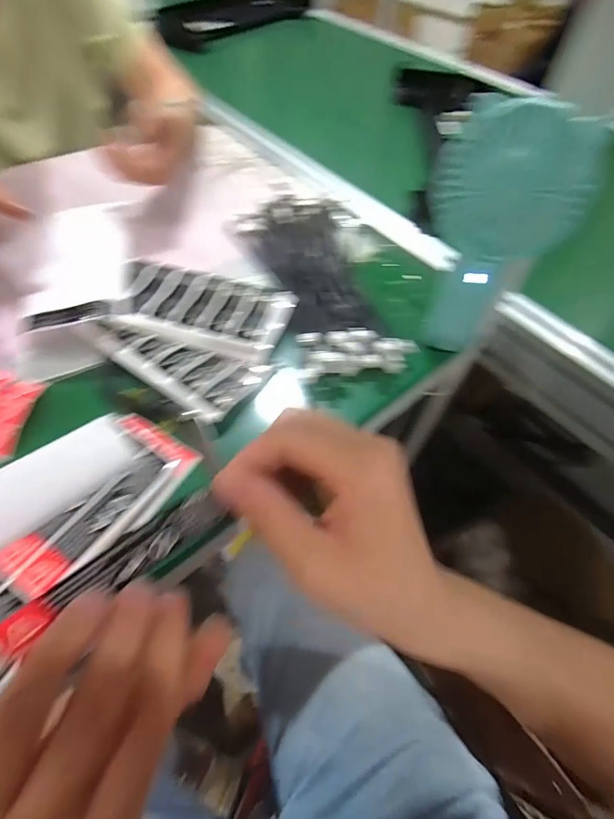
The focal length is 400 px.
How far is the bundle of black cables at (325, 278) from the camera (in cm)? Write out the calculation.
Endpoints: (280, 196), (365, 372)
Physical size ≈ 21.2 cm
Size in pixels = sqrt((365 - 280)^2 + (372 - 196)^2) = 195 px
Distance from the camera = focal length * physical size / size in pixels = 400 * 21.2 / 195 = 43.5 cm
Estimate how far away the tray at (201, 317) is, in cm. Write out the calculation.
Endpoints: (127, 291), (286, 329)
Physical size ≈ 16.2 cm
Size in pixels = sqrt((286 - 127)^2 + (329 - 291)^2) = 163 px
Distance from the camera = focal length * physical size / size in pixels = 400 * 16.2 / 163 = 39.8 cm
